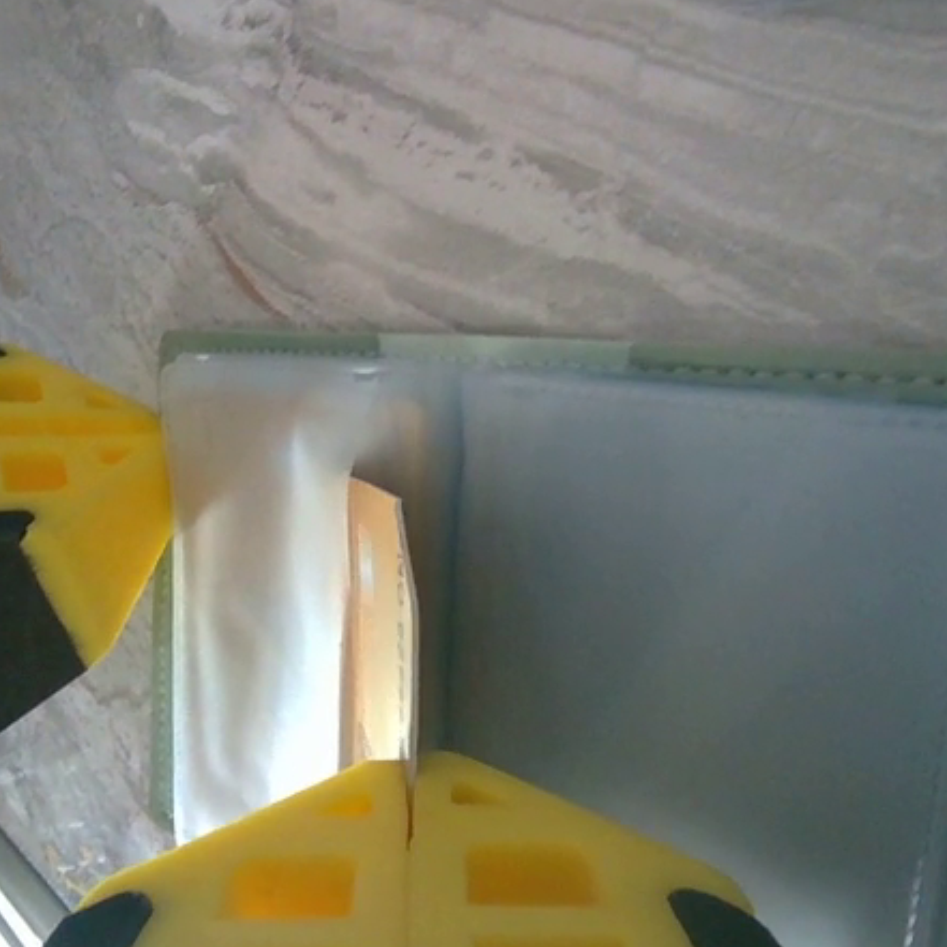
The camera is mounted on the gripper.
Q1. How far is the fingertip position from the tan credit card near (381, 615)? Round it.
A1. That's about 4 centimeters.

